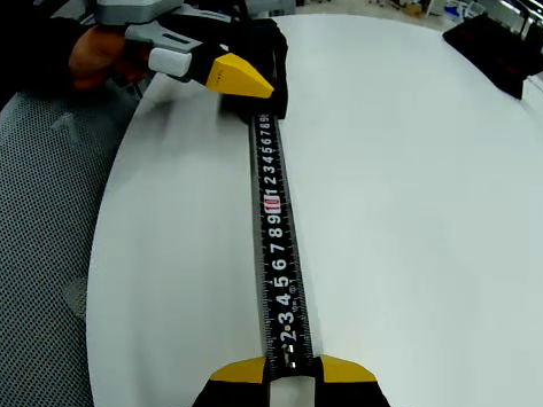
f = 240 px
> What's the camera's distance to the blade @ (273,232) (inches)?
About 5.2 in from the camera.
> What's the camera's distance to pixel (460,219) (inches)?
About 5.7 in from the camera.
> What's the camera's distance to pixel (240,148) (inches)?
About 7.9 in from the camera.
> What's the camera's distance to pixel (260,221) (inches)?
About 5.3 in from the camera.
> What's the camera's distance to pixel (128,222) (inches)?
About 7.0 in from the camera.
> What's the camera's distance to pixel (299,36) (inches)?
About 12.8 in from the camera.
